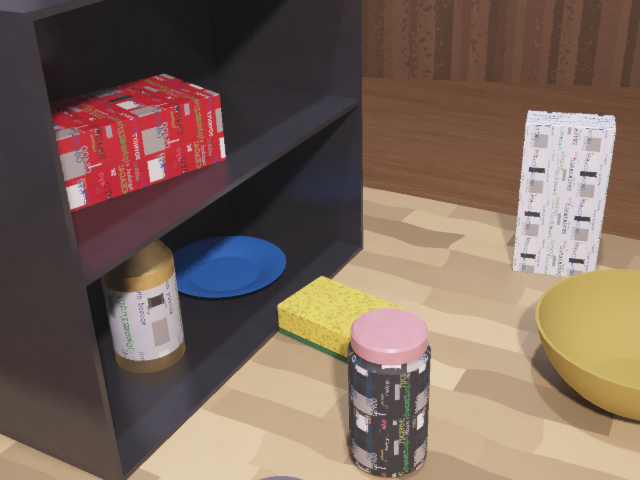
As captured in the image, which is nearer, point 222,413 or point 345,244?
point 222,413

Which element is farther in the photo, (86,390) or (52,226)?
(86,390)

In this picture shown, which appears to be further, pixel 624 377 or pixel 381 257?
pixel 381 257

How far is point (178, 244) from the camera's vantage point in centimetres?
98.9

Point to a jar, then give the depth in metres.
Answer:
(388, 391), 0.607 metres

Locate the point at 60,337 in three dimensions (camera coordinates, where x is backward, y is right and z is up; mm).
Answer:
(-605, -194, -73)

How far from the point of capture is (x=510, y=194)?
261.3 centimetres

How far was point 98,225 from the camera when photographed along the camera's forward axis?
645mm

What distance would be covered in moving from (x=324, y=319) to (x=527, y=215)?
269 millimetres

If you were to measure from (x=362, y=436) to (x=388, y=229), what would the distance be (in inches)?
17.16

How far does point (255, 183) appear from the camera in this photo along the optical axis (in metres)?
1.027

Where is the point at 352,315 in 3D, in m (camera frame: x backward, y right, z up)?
(-0.803, 0.032, -0.075)

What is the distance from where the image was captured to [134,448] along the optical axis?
68.7 cm

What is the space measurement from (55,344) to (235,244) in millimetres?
386

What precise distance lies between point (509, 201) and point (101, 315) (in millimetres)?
1902

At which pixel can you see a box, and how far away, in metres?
(135, 137), 0.684 metres

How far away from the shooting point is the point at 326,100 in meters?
0.901

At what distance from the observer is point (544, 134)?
85.1 cm

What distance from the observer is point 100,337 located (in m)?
0.835
